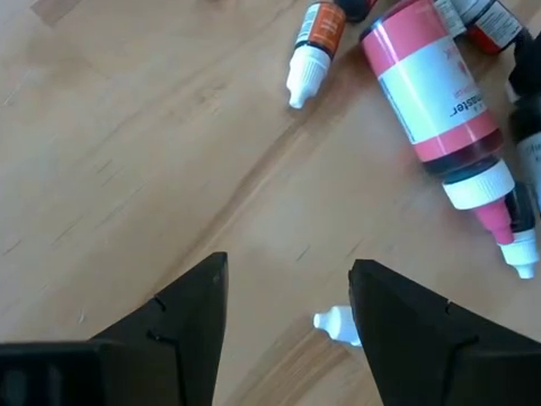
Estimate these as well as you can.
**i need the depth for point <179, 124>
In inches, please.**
Estimated at 6.4 in.

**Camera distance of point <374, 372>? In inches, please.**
Approximately 3.5 in.

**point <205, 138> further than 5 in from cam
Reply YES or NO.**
YES

